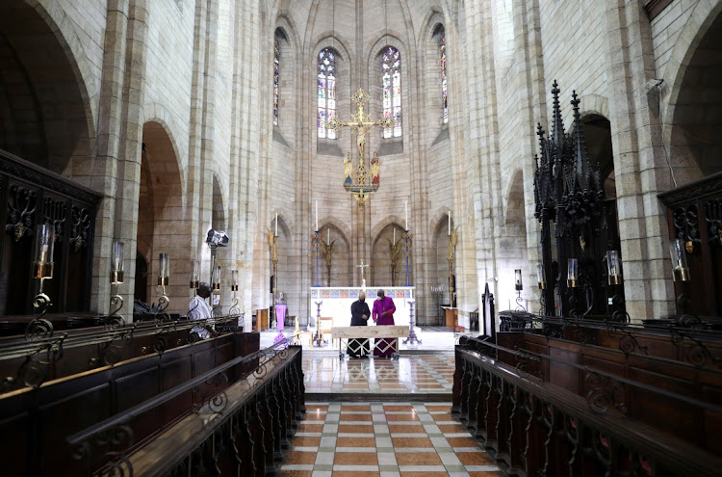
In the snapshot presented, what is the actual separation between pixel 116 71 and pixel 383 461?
6.85 meters

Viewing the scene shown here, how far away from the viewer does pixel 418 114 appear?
23000 mm

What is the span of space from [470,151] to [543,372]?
12218 millimetres

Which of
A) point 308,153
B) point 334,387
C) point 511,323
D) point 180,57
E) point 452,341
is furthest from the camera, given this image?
point 308,153

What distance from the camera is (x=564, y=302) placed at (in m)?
8.02

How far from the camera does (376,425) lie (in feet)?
17.7

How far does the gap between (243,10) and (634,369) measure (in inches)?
629

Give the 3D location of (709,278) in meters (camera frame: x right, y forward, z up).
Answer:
(4.17, 5.86, -0.48)

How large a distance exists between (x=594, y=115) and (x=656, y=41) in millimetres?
2161

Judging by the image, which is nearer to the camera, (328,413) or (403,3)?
(328,413)

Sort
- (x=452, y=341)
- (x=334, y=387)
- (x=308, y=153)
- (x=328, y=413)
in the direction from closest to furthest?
(x=328, y=413) → (x=334, y=387) → (x=452, y=341) → (x=308, y=153)

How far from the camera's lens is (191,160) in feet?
36.3

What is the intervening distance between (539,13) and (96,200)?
10254 millimetres

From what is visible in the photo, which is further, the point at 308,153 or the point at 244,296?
the point at 308,153

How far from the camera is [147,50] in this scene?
8414 mm

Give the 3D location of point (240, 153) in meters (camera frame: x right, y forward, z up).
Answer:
(-3.91, 15.86, 2.75)

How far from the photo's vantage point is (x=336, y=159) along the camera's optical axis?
23750 millimetres

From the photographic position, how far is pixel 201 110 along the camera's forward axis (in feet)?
37.8

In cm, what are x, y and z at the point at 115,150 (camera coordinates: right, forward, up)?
(-370, 736, 132)

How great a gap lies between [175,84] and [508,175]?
8899 mm

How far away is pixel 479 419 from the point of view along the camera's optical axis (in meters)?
4.95

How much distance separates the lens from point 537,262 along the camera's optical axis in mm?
10828

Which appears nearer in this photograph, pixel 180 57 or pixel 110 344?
pixel 110 344
